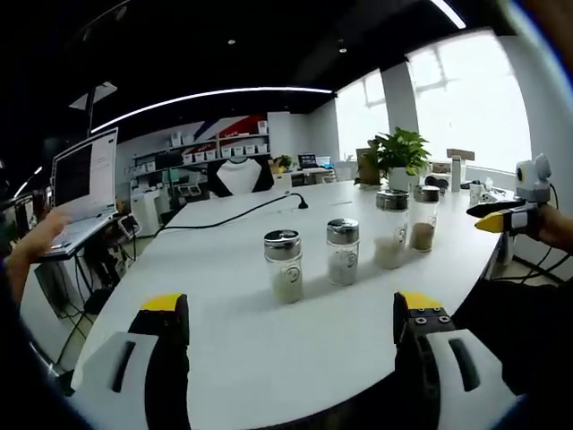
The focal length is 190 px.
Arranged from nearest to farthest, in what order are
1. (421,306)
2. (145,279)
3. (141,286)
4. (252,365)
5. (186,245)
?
(421,306)
(252,365)
(141,286)
(145,279)
(186,245)

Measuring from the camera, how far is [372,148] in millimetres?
1026

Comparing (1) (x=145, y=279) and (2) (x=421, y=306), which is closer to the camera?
(2) (x=421, y=306)

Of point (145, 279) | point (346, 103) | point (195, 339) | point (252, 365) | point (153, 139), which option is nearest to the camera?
point (252, 365)

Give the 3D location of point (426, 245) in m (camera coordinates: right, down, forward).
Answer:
(0.259, 0.063, 0.290)

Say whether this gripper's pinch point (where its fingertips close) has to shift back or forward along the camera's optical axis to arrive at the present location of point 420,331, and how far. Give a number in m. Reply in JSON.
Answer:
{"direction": "back", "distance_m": 0.068}

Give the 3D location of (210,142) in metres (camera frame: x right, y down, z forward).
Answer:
(-2.210, -1.912, 4.531)

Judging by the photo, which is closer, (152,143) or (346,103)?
(346,103)

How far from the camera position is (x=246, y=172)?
1.28 metres

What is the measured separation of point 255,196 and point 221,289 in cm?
82.7

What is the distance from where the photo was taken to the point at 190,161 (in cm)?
444.8

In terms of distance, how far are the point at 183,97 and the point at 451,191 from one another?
4186 millimetres

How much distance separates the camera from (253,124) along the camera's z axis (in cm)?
481.9

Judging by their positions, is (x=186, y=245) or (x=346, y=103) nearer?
(x=186, y=245)

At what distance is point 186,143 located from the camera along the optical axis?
171.45 inches

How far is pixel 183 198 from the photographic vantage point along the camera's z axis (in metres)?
4.21

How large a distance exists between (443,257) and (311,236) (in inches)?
11.76

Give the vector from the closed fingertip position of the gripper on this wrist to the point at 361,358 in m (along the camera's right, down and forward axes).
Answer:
(0.068, 0.087, 0.005)

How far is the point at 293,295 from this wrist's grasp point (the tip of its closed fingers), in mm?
112

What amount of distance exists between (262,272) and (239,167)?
43.63 inches

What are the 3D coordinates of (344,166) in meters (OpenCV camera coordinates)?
(0.547, -0.493, 1.880)

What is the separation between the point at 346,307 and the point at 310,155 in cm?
347.5

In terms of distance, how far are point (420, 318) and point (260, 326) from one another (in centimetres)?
17.5

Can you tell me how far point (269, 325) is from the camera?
7.40 inches

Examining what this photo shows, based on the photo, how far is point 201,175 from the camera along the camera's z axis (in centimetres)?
458.8

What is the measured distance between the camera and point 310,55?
2.48 meters

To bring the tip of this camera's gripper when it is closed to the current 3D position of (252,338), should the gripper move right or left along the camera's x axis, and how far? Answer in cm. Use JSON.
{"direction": "left", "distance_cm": 4.0}
